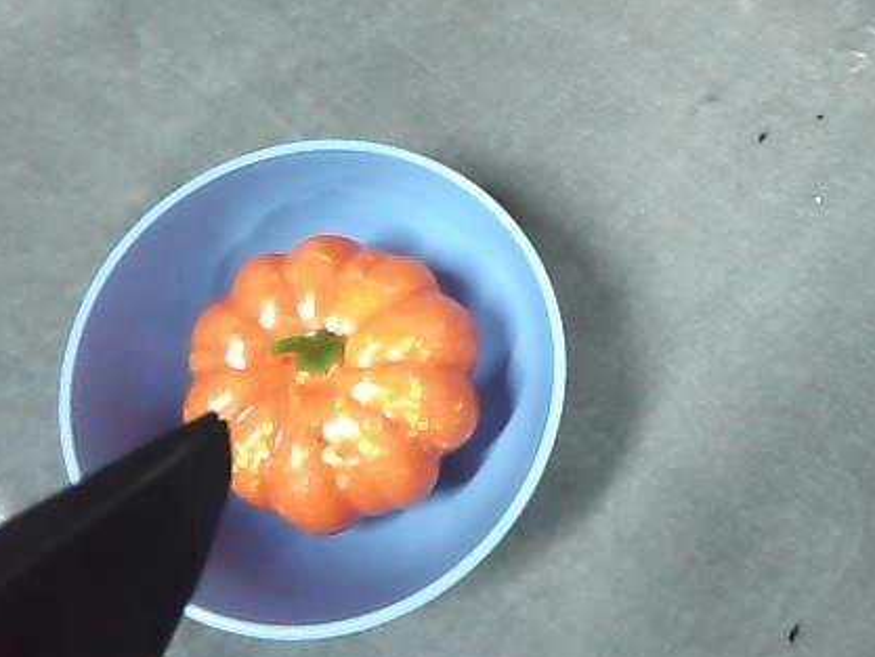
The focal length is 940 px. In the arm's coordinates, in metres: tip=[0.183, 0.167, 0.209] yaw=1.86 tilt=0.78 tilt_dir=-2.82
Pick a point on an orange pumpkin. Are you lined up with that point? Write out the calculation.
Orange pumpkin: pixel (334, 362)
Spot straight below the gripper: (592, 547)
Error right in the picture: about -0.069 m
Error up in the picture: about 0.042 m
Picture right, in the arm's axes = (cos(yaw), sin(yaw)) = (cos(1.86), sin(1.86)) = (-0.285, 0.958)
Picture up, in the arm's axes = (-sin(yaw), cos(yaw)) = (-0.958, -0.285)
Move = error right * picture right + error up * picture up = -0.069 * (-0.285, 0.958) + 0.042 * (-0.958, -0.285) = (-0.021, -0.078) m
New position = tip + move = (0.183, 0.167) + (-0.021, -0.078) = (0.162, 0.089) m
Length of the move = sqrt((-0.021)^2 + (-0.078)^2) = 0.081 m
Lined up (within 0.02 m)? 0.081 >= 0.02, so no
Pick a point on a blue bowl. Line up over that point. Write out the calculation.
Blue bowl: pixel (278, 582)
Spot straight below the gripper: (592, 547)
Error right in the picture: about -0.086 m
Error up in the picture: about -0.012 m
Picture right, in the arm's axes = (cos(yaw), sin(yaw)) = (cos(1.86), sin(1.86)) = (-0.285, 0.958)
Picture up, in the arm's axes = (-sin(yaw), cos(yaw)) = (-0.958, -0.285)
Move = error right * picture right + error up * picture up = -0.086 * (-0.285, 0.958) + (-0.012) * (-0.958, -0.285) = (0.036, -0.079) m
New position = tip + move = (0.183, 0.167) + (0.036, -0.079) = (0.219, 0.088) m
Length of the move = sqrt(0.036^2 + (-0.079)^2) = 0.087 m
Already lined up (within 0.02 m)? 0.087 >= 0.02, so no
